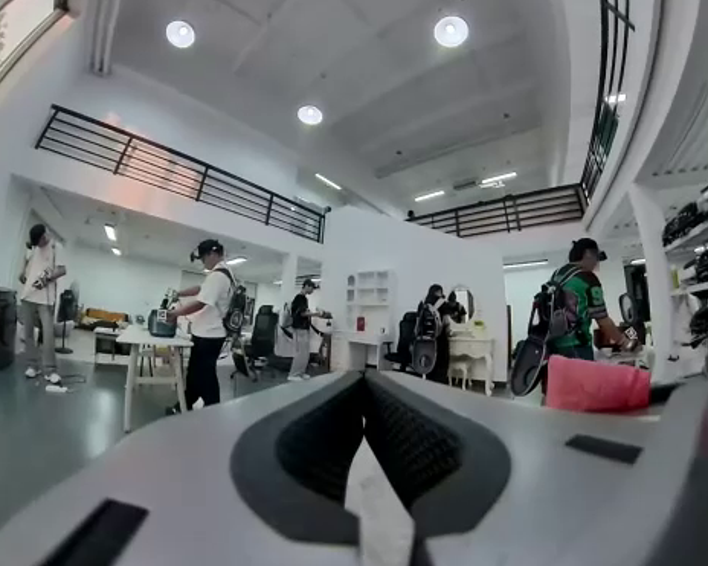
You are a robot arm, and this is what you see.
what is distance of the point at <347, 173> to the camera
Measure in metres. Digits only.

6.56

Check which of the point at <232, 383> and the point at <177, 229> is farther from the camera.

point at <177, 229>

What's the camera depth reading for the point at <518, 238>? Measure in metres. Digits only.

4.24

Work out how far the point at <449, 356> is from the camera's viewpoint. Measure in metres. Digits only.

3.22

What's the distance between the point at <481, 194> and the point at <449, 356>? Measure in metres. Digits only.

6.63

